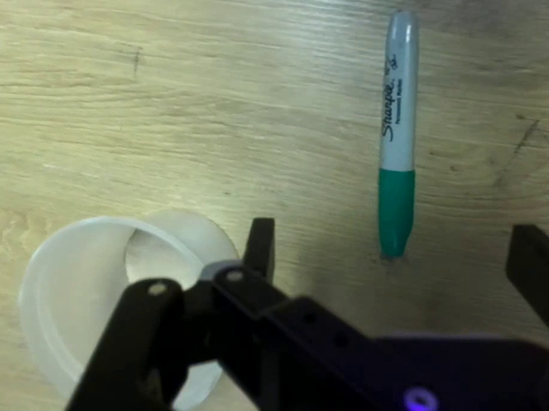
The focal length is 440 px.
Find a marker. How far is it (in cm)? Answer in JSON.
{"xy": [402, 42], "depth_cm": 23.7}
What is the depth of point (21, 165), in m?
0.31
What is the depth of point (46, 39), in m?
0.29
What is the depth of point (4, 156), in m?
0.31
